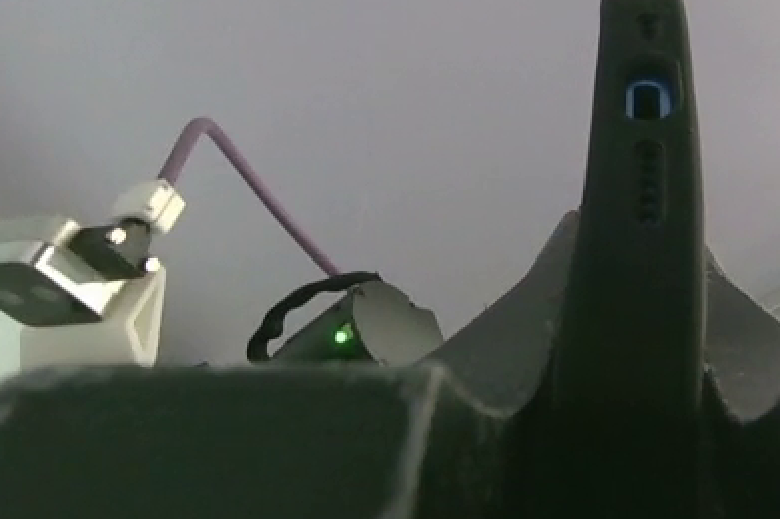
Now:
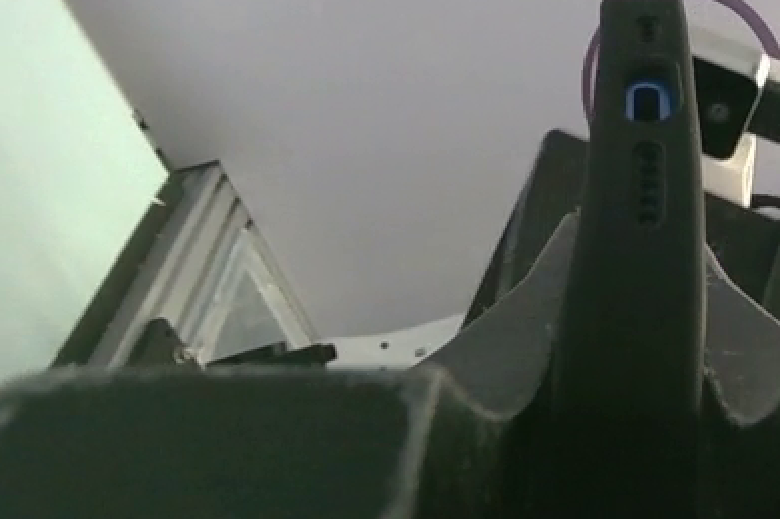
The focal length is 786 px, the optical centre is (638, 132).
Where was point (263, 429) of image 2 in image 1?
on the gripper
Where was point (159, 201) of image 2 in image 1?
hidden
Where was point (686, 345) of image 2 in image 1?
on the gripper
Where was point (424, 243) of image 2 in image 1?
hidden
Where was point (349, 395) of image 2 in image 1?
on the gripper
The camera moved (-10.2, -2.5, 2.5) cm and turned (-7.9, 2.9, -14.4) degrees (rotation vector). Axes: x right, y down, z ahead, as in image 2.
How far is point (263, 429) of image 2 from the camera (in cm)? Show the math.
In image 1: it moves with the camera, so can't triangulate
Depth: about 3.3 cm
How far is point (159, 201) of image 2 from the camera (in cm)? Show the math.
In image 1: hidden, so can't triangulate
Depth: about 70.6 cm
